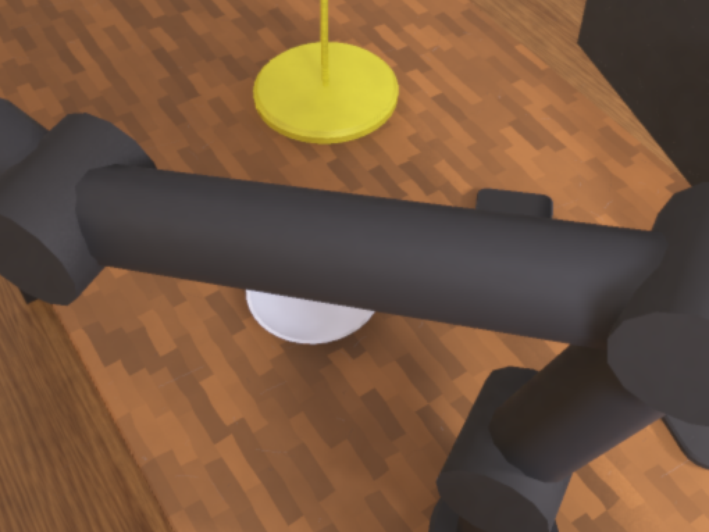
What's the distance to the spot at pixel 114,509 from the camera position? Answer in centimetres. 165.6 centimetres
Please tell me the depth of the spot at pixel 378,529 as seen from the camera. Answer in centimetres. 67.8 centimetres
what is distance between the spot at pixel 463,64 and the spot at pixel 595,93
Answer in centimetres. 143.6 centimetres
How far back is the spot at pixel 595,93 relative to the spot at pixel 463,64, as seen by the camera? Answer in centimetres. 132.4 centimetres
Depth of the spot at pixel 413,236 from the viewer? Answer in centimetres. 39.5 centimetres
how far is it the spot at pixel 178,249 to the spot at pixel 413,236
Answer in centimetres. 11.7 centimetres
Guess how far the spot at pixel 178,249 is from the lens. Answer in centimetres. 43.6 centimetres
